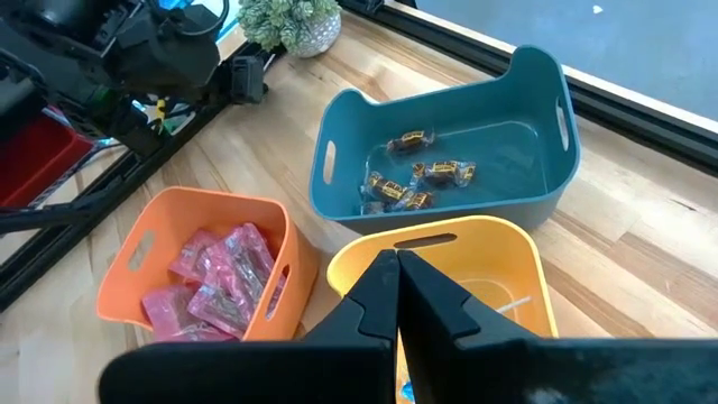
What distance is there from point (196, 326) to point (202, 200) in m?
0.127

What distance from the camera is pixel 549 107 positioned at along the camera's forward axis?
306mm

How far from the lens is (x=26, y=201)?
1828mm

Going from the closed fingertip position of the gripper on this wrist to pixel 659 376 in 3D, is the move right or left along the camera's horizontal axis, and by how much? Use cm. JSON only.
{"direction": "right", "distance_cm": 1.8}

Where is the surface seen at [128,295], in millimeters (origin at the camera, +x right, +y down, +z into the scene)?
(-246, 96, 374)

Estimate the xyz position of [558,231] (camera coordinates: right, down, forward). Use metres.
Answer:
(0.155, 0.024, 0.294)

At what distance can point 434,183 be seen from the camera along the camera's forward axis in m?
0.348

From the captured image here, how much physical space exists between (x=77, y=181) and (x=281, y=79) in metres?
0.421

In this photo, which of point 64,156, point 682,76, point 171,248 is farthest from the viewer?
point 64,156

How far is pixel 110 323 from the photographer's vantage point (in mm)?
445

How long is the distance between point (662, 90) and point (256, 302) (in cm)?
145.4

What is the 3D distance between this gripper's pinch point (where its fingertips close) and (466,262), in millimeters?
189

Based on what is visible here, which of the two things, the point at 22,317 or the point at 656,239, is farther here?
the point at 22,317

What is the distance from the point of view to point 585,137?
12.67 inches

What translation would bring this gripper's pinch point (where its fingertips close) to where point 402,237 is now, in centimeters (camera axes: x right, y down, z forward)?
(1.5, 0.6, 15.1)

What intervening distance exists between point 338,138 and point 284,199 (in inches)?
4.59

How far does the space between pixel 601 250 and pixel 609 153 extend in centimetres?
8.9

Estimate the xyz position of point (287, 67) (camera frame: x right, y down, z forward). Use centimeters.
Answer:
(-12.0, -20.5, 55.3)

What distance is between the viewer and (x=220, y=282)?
0.365m

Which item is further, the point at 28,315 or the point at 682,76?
the point at 682,76

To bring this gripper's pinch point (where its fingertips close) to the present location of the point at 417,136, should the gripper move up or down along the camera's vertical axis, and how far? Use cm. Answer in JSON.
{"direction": "up", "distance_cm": 8.5}

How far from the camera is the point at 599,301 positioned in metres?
0.261

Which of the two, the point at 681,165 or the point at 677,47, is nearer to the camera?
the point at 681,165

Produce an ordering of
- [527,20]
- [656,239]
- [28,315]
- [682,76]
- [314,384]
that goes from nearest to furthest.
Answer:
[314,384], [656,239], [28,315], [682,76], [527,20]

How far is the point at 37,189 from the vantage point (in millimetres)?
1822

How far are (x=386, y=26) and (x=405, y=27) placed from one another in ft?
0.128

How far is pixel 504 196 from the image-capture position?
31.9cm
